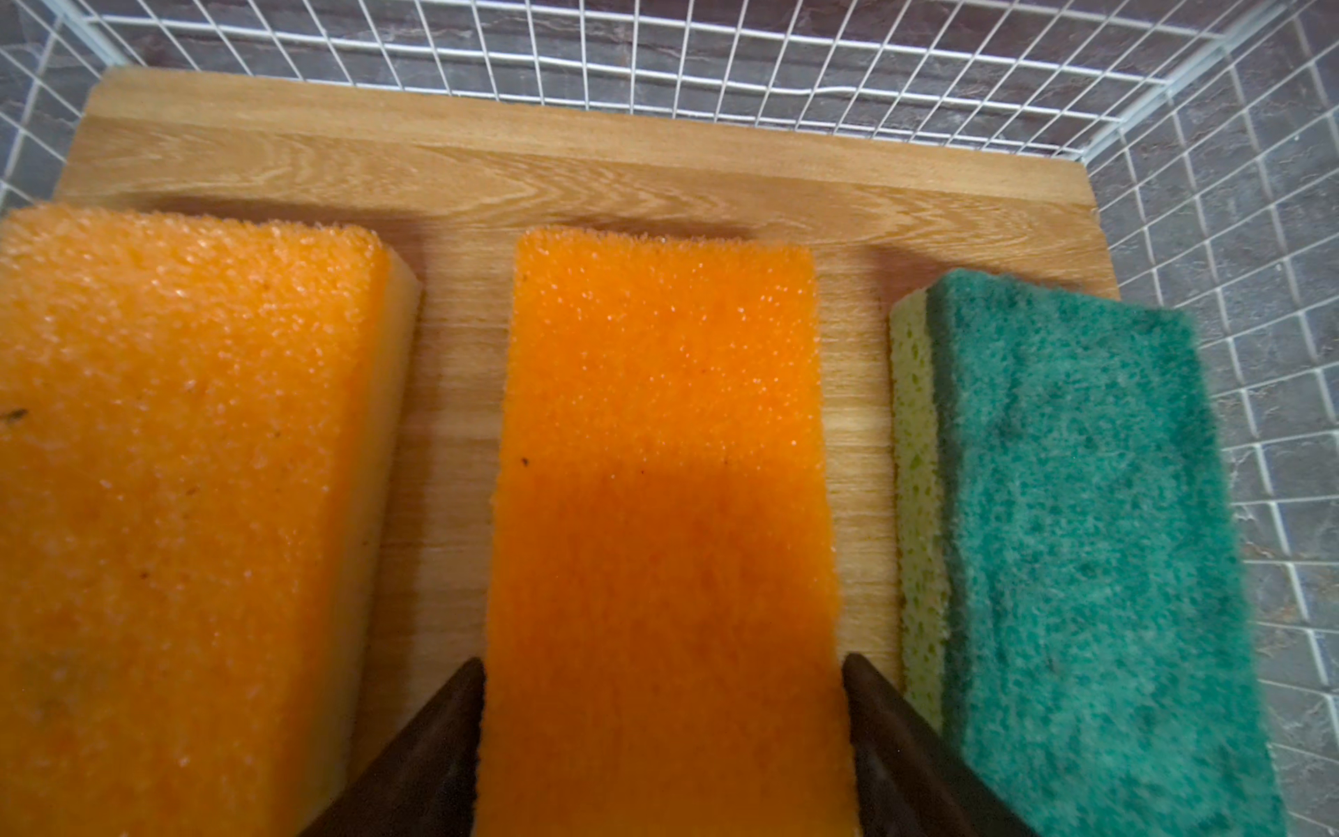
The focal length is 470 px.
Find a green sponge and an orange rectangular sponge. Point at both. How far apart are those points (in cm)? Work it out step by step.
Green sponge: at (1076, 658), depth ≈ 9.5 cm
Orange rectangular sponge: at (667, 702), depth ≈ 8.0 cm
Gap in the image plane ≈ 8.3 cm
Depth gap = 9.5 - 8.0 = 1.5 cm
Straight-line distance = √(gap in the image plane² + depth gap²) = √(8.3² + 1.5²) = 8.4 cm
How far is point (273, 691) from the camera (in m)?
0.078
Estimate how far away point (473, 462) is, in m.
0.111
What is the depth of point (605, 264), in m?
0.104
